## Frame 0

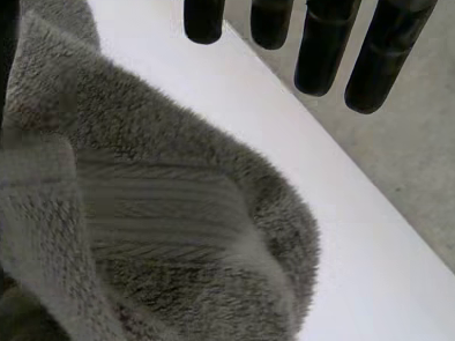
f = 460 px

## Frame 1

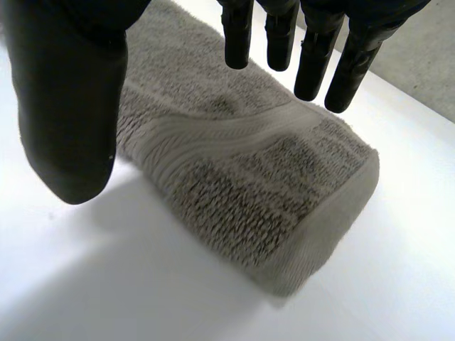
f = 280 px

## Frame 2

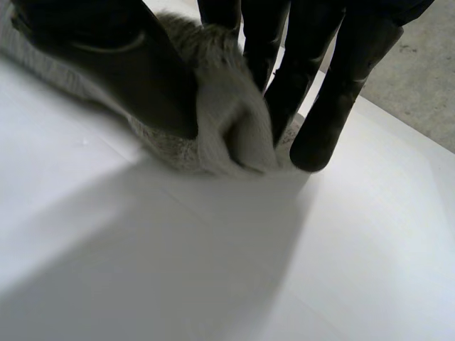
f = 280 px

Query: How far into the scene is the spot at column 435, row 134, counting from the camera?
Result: 53.7 centimetres
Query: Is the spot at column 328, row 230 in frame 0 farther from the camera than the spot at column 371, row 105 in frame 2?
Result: no
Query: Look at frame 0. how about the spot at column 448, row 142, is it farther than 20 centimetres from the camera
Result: yes
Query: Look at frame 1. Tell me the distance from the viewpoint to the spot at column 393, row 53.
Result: 53.6 centimetres
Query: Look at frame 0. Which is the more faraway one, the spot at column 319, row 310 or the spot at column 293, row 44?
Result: the spot at column 293, row 44
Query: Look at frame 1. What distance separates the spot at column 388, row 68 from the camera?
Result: 54.9 centimetres
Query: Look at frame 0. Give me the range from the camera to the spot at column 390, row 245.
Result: 51.3 centimetres
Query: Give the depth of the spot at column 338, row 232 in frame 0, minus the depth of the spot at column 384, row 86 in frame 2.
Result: -10.3 centimetres
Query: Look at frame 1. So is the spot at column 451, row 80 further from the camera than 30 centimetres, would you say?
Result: yes
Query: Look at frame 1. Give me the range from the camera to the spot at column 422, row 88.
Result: 53.2 centimetres
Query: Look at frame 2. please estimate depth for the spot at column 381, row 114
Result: 51.5 centimetres
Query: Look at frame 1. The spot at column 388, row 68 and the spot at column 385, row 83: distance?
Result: 4.1 centimetres
